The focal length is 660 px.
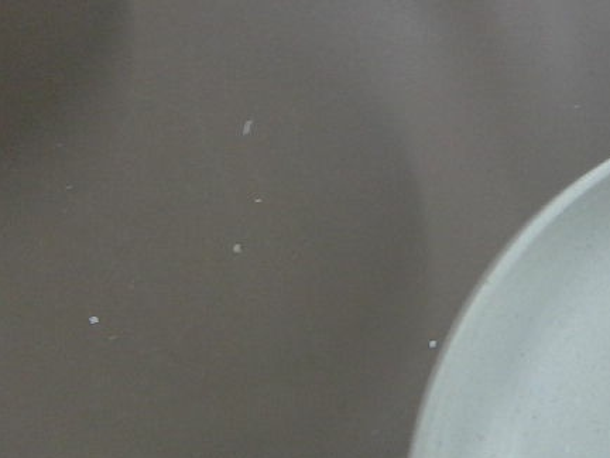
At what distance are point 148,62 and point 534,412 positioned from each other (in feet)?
0.77

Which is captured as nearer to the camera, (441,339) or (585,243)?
(585,243)

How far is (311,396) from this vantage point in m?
0.33

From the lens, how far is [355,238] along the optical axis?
337mm

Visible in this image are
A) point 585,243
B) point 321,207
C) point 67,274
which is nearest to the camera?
point 585,243

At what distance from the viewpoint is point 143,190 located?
31.7 centimetres

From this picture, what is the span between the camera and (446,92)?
352 mm

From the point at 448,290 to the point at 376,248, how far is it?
4.6 cm

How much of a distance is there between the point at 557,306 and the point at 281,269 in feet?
0.54

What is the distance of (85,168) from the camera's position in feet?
1.02

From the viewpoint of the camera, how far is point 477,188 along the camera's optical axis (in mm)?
352

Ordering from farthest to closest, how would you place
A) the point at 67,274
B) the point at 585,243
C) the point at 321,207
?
the point at 321,207
the point at 67,274
the point at 585,243

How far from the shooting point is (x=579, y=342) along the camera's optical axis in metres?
0.19

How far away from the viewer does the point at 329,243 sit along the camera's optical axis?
0.33 meters

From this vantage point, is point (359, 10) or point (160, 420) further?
point (359, 10)

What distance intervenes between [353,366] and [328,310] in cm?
3.1

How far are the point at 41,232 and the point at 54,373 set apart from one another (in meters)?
0.06

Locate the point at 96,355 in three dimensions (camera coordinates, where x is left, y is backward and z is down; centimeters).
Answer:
(9.3, -30.9, 5.7)

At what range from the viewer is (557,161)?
0.36 m

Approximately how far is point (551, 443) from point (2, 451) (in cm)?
23.2

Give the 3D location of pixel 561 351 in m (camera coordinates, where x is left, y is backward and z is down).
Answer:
(-0.075, -0.189, 0.036)

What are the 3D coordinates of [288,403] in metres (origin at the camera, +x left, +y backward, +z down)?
(0.008, -0.326, 0.085)
